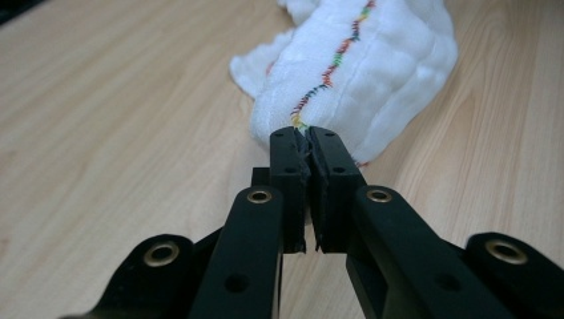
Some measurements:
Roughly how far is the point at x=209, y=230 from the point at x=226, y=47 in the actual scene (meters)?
0.185m
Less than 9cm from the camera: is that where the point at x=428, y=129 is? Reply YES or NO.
NO
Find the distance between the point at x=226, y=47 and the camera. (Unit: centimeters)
28.1cm
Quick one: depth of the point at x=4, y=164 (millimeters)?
218mm
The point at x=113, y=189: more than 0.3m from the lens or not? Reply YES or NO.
NO
